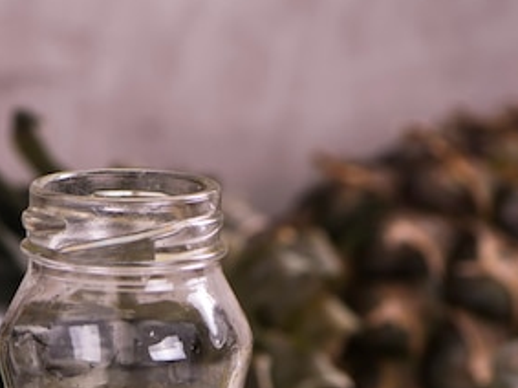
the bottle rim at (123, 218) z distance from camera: 0.572 metres
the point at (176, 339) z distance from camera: 0.581 metres
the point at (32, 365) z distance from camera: 0.587 metres
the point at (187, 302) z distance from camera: 0.583 metres
